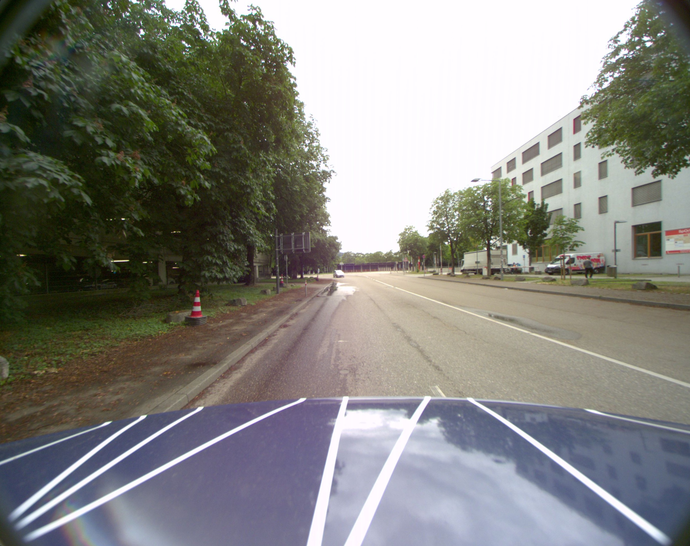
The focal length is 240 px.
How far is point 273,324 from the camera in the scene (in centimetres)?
750

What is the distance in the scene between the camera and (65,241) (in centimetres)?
391

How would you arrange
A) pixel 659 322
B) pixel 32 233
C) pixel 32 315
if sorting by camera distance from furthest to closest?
pixel 32 315, pixel 659 322, pixel 32 233

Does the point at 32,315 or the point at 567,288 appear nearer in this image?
the point at 32,315

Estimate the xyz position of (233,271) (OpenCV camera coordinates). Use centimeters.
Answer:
(-420, -15, 899)

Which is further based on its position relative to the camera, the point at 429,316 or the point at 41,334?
the point at 429,316

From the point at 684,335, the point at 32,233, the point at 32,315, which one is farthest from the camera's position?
the point at 32,315

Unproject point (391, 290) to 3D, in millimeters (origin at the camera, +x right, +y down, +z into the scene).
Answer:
(3402, 1123, 18030)

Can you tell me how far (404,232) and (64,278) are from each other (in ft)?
181

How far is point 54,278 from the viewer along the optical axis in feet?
13.0

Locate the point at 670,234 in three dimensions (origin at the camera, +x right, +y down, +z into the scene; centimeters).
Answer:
(2933, -370, 2194)

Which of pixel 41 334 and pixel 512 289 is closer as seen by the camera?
pixel 41 334

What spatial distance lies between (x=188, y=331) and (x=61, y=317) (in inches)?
171

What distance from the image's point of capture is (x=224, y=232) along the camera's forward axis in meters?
8.19

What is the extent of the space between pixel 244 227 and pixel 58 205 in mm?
6897

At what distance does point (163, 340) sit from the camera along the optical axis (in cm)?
561

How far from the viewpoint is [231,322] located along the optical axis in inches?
304

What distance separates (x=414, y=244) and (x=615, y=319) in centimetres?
4060

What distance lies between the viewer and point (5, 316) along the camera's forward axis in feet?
15.8

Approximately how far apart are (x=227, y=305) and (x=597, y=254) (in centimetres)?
3767

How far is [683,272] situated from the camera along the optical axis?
21.2 m

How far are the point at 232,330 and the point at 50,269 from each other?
11.7 ft

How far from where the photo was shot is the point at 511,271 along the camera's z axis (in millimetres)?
34932
